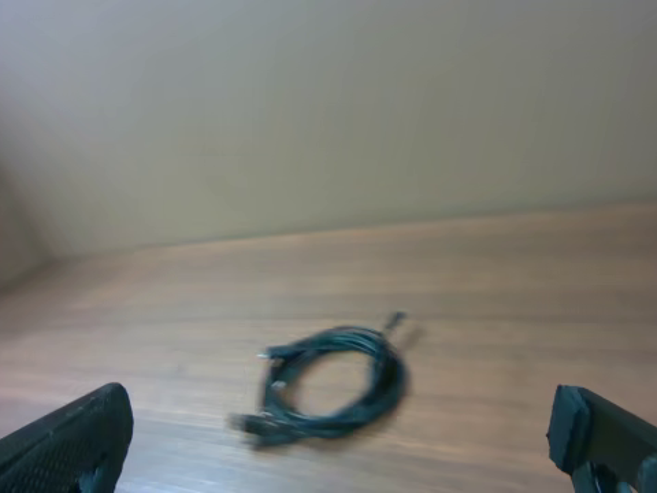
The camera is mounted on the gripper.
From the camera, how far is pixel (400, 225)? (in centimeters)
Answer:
approx. 65.1 centimeters
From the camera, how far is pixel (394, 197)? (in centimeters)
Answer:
approx. 65.2 centimeters
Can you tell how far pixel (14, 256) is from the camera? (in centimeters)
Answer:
approx. 97.3 centimeters
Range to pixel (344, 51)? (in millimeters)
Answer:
approx. 575 millimeters
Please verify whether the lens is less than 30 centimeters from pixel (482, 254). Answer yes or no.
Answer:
no
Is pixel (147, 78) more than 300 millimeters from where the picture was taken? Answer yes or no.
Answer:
yes
